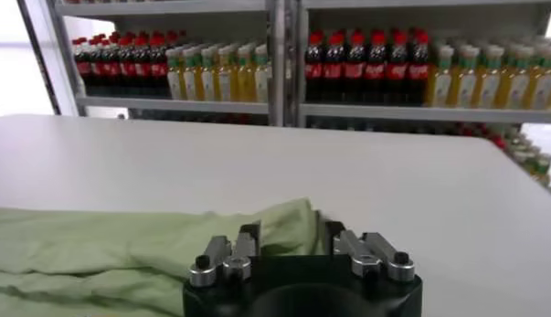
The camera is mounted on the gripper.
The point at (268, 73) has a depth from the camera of 41.4 in.
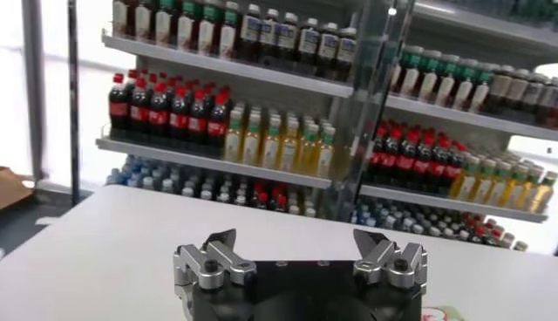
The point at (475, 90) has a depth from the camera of 43.9 in.
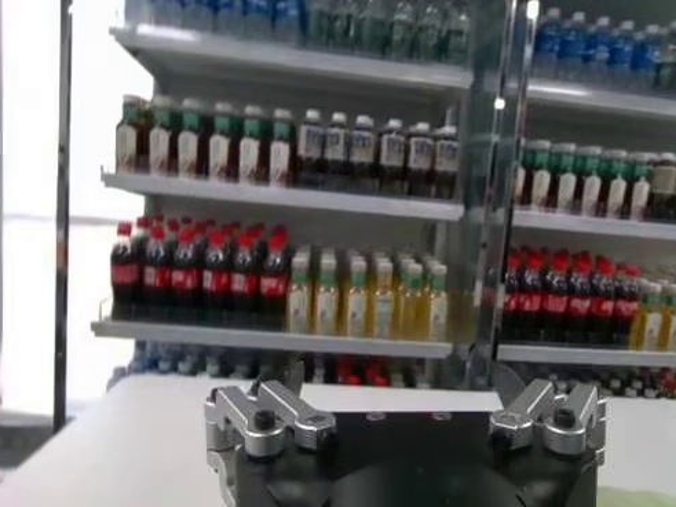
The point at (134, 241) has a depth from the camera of 44.6 in.
